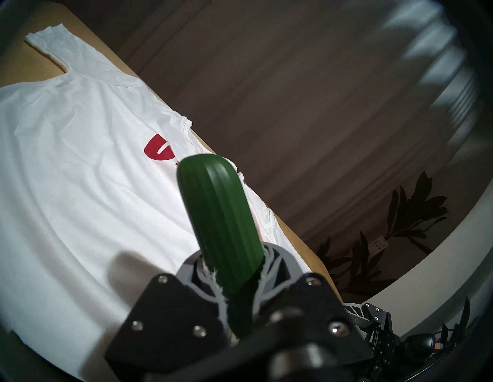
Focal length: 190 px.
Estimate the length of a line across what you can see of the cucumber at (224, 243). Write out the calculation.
True span ≈ 2.9 cm
Opposite edges: (201, 252), (257, 233)
Span in pixels = √((257 − 201)² + (252 − 233)²) = 59 px
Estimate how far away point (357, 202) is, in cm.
125.6
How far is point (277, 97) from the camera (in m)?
0.985
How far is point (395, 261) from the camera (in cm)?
107.2
